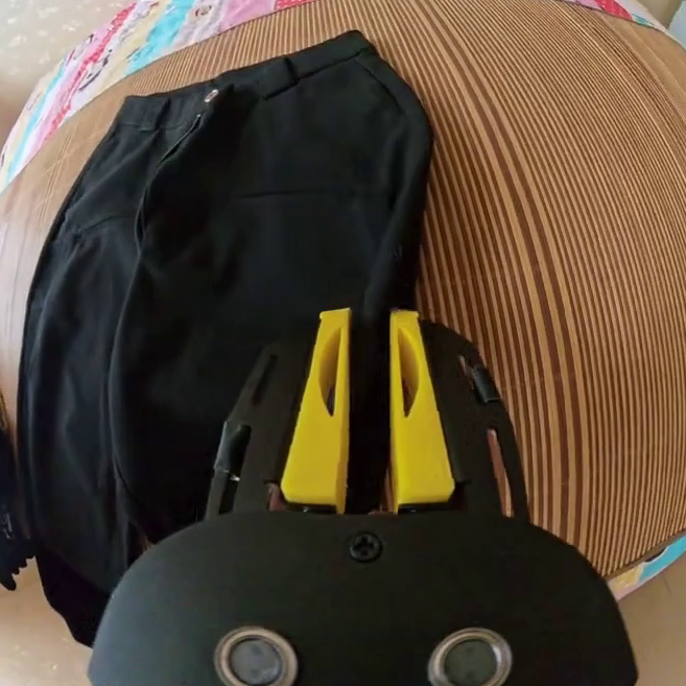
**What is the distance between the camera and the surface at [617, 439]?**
about 146 mm

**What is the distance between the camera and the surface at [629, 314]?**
about 150 mm

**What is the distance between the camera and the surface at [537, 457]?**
about 159 mm

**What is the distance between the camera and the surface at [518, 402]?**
about 163 mm

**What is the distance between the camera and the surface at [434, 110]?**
about 189 mm

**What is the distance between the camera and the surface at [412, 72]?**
about 196 mm

